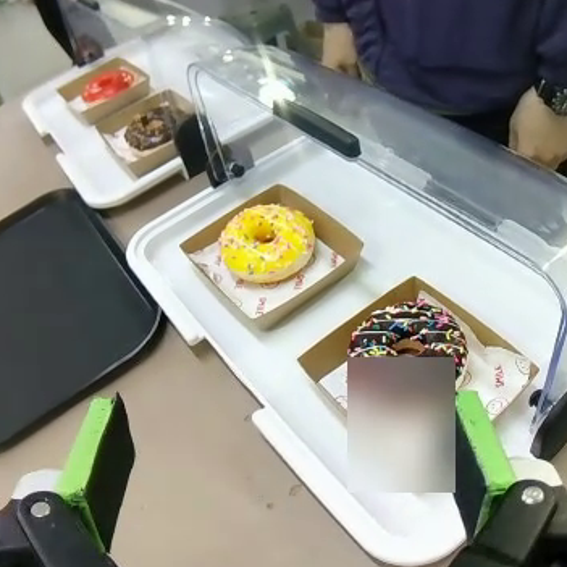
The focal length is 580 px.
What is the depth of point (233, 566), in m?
0.37
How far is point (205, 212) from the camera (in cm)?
63.9
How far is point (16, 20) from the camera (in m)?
3.20
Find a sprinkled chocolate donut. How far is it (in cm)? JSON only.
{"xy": [406, 328], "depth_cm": 45.1}
